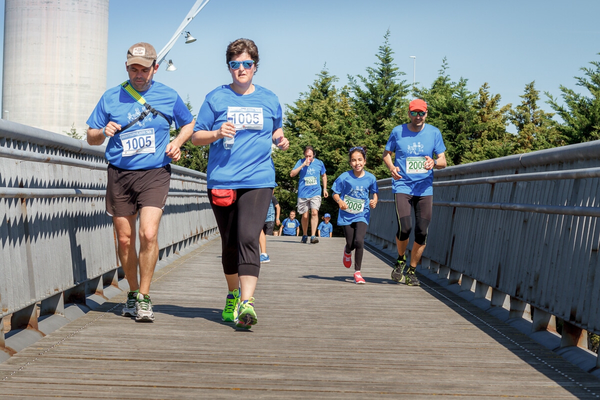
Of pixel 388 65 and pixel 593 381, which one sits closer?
pixel 593 381

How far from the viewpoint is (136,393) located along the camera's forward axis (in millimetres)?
3812

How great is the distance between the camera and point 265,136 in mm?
5977

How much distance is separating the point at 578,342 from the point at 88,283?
4.20 m

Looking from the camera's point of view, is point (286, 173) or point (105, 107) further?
point (286, 173)

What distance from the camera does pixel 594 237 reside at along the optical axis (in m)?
4.90

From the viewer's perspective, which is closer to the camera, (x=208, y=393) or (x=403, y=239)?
(x=208, y=393)

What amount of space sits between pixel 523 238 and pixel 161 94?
3179mm

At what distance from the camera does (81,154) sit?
6.99m

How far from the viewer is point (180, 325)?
5.91 metres

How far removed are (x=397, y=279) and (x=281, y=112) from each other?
13.2 feet

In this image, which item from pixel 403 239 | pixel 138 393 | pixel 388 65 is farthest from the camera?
pixel 388 65

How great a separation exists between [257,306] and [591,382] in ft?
11.4

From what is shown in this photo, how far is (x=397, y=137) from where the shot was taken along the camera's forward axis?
9.18 metres

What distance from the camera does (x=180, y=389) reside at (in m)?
3.93

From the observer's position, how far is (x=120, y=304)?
6926 mm

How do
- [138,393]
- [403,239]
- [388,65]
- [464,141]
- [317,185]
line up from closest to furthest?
[138,393]
[403,239]
[317,185]
[464,141]
[388,65]

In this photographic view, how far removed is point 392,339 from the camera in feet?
18.2

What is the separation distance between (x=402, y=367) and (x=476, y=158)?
4288cm

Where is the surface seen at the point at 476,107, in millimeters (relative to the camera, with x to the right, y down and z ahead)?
(12546, -6602, 55219)

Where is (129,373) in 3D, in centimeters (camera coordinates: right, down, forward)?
(-93, 95, 425)

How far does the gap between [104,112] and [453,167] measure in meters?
4.78

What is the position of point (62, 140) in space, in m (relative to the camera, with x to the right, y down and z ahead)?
(-1.87, -0.47, 6.10)
